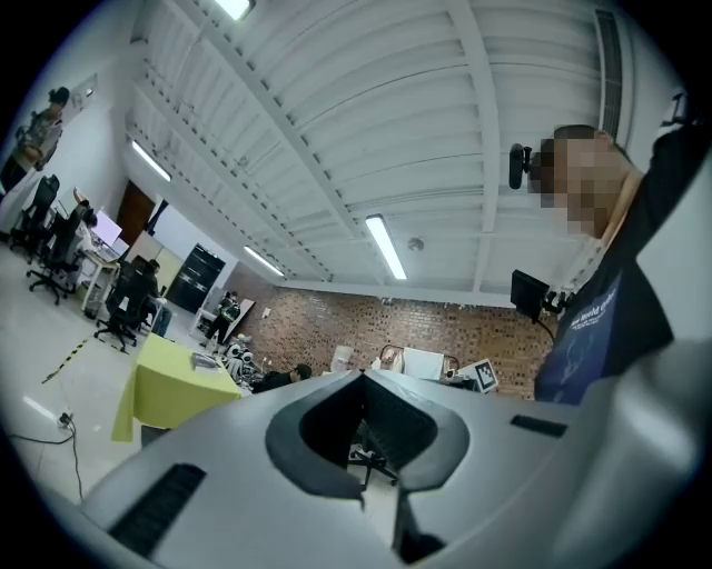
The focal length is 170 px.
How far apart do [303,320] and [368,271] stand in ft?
6.387

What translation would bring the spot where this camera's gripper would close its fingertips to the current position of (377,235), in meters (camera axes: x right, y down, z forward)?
(0.187, -0.644, 1.745)

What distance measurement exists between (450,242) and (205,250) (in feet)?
33.906

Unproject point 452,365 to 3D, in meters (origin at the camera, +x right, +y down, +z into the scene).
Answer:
(1.236, 1.054, 1.998)

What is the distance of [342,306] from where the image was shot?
141.95 inches

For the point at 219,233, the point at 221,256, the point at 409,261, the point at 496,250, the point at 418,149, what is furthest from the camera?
the point at 221,256

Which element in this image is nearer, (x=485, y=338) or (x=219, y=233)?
(x=485, y=338)

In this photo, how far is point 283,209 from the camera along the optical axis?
100.22 inches

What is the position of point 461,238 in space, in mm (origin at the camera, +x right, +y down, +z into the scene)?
(1331, -647, 1998)

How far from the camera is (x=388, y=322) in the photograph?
295.1 cm

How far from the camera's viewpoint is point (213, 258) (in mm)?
7154

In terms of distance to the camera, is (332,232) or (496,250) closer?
(496,250)

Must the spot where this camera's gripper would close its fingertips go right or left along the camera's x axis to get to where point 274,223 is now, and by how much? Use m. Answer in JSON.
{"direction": "left", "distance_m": 1.599}

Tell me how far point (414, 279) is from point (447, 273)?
2.083ft

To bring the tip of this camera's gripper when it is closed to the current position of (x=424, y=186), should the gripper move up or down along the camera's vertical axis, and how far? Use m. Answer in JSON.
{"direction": "up", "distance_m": 1.140}

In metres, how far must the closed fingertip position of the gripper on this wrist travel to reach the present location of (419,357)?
2.261

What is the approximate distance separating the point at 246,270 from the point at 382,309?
23.559 ft

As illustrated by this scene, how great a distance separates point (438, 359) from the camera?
1.941m

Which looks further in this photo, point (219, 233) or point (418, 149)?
point (219, 233)

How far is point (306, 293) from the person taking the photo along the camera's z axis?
433.7cm

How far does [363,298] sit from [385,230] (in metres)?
1.925

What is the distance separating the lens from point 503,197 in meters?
1.347

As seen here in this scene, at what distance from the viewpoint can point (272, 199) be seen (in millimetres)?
2389

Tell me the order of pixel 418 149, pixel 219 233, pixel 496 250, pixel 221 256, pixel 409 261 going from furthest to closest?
pixel 221 256, pixel 219 233, pixel 409 261, pixel 496 250, pixel 418 149

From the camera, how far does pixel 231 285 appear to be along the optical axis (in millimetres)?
7201

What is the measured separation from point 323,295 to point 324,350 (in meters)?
1.362

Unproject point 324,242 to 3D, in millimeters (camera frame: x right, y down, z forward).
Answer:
(-620, -764, 2813)
